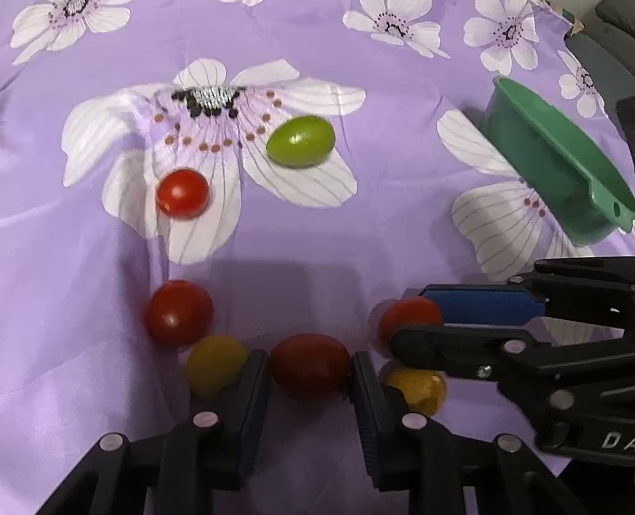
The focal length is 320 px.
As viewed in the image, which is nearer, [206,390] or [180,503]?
[180,503]

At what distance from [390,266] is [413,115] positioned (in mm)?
156

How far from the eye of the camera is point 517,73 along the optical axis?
588 mm

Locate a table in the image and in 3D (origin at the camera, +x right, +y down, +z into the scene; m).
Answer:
(53,408), at (-0.109, 0.060, 0.086)

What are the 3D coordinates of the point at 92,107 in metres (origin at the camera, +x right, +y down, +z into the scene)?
(-0.151, -0.105, 0.159)

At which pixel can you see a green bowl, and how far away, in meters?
(558,164), 0.189 meters

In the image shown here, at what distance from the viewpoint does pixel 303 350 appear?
0.113 meters

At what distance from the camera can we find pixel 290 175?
0.204 metres

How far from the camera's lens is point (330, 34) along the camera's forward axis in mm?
398

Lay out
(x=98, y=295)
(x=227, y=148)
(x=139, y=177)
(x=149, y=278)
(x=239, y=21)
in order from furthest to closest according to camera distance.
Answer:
(x=239, y=21), (x=227, y=148), (x=139, y=177), (x=149, y=278), (x=98, y=295)

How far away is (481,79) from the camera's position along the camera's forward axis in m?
0.501

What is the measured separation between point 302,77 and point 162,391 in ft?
0.941

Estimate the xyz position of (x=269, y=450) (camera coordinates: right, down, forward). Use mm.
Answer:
(-19, 76, 108)

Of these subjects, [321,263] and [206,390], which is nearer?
[206,390]

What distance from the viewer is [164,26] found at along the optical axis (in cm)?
32.7

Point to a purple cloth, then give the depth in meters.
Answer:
[417,232], 0.199 meters

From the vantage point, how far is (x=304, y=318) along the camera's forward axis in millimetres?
148

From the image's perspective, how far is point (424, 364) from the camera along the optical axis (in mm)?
111

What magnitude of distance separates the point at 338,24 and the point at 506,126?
1.249ft

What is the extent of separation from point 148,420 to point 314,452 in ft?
0.217
